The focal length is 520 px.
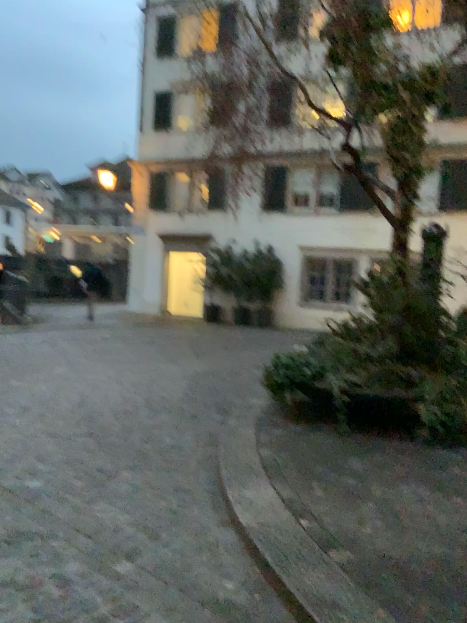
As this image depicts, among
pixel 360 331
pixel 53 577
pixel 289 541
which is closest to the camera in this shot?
pixel 53 577

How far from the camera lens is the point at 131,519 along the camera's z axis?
2869 mm

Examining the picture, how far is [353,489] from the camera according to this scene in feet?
10.1

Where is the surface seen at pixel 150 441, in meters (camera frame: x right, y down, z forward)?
(-0.67, 1.04, 4.19)

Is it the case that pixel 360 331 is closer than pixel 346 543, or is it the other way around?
pixel 346 543

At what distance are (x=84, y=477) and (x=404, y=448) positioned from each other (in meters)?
2.39

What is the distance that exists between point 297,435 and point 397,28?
3.02m

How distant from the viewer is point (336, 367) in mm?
4766

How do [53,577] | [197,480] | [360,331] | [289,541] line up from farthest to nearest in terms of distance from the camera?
[360,331]
[197,480]
[289,541]
[53,577]

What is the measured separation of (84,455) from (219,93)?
3015 millimetres

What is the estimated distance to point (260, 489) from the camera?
3057mm

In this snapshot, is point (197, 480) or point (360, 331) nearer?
point (197, 480)

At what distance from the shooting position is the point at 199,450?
4053mm

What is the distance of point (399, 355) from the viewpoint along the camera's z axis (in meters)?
4.83

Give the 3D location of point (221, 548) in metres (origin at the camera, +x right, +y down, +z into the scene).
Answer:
(-0.06, 1.18, 2.59)

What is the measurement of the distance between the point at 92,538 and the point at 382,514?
151 cm

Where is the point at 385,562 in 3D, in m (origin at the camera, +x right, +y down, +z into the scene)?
(0.67, 1.11, 2.29)

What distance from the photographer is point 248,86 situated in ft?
14.1

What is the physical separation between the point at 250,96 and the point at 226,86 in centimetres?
23

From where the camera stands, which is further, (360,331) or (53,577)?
(360,331)

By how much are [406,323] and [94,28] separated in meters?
3.80

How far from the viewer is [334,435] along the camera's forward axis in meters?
4.36

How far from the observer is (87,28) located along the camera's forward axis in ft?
14.3
